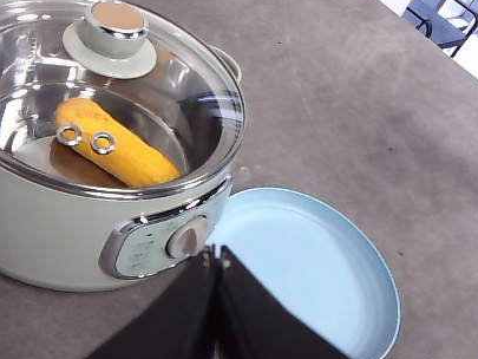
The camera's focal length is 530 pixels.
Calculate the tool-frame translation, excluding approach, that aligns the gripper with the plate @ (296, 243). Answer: 84 millimeters right / 207 millimeters down
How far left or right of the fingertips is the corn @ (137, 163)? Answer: 66 millimeters left
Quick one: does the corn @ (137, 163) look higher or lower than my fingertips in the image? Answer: Higher
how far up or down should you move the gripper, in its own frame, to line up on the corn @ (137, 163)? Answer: 93 millimeters down
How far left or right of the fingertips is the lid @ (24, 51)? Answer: 163 millimeters left
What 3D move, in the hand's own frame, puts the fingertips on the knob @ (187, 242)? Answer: 21 millimeters left / 132 millimeters down / 241 millimeters forward
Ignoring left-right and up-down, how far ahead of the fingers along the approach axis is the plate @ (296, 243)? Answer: About 371 millimeters
